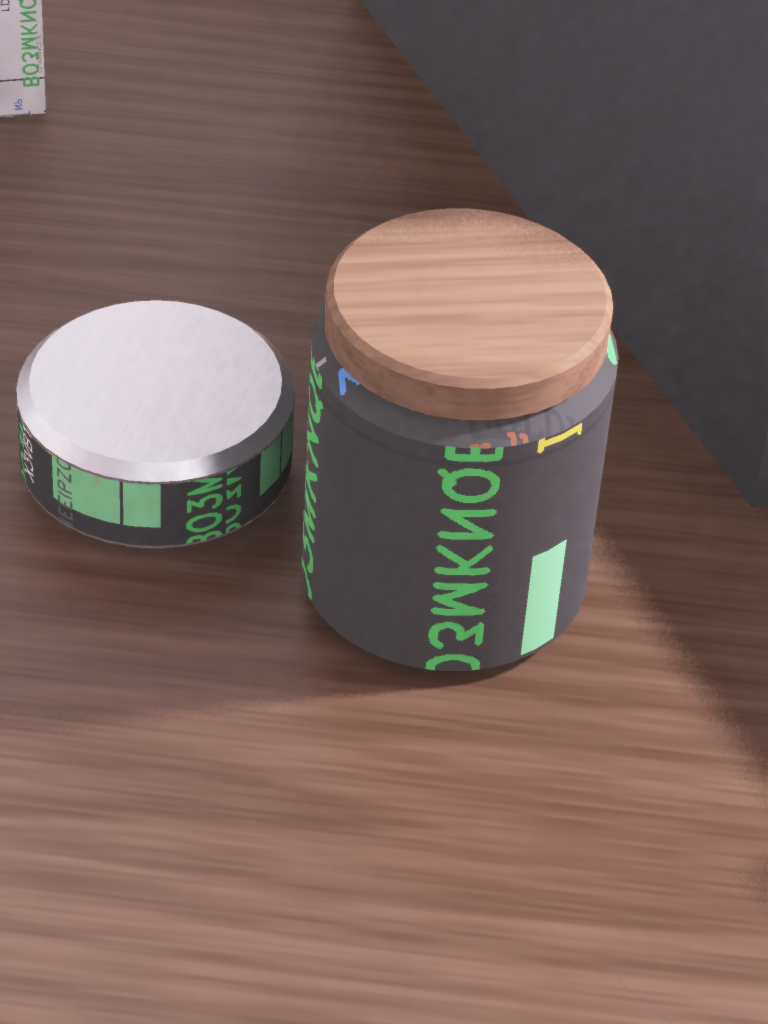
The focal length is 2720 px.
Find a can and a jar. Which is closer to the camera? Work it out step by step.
Can: pixel (155, 424), depth ≈ 81.7 cm
Jar: pixel (456, 438), depth ≈ 73.0 cm
Comparison: 73.0 < 81.7
Answer: jar
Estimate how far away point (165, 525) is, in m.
0.817
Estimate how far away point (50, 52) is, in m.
1.023
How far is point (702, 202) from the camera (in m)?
0.837
